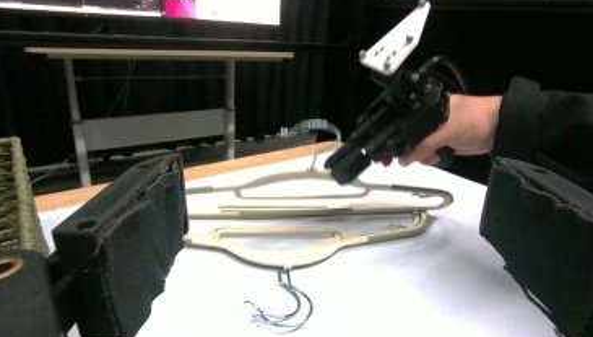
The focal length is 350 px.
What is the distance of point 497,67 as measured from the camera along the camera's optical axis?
1126mm

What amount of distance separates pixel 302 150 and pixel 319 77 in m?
2.25

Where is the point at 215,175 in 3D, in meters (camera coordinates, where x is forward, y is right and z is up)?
(0.624, -0.142, -0.011)

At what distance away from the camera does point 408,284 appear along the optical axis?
14.37 inches

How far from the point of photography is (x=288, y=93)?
2780 millimetres

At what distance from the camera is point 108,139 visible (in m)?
1.72

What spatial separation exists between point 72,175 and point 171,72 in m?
0.80

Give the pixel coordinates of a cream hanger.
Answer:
(380,191)

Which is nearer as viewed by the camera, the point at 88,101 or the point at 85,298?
the point at 85,298

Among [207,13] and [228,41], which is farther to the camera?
[207,13]

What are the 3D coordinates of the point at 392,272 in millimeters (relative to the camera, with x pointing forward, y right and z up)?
(380, 103, -112)

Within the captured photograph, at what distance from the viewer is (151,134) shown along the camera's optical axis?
6.019 feet

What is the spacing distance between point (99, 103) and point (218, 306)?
6.419ft

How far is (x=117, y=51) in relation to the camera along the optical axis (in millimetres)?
1110

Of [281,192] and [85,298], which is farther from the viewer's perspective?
[281,192]

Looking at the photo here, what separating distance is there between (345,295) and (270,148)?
90.19 inches

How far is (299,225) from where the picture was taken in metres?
0.45

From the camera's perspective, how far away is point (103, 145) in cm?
171.9
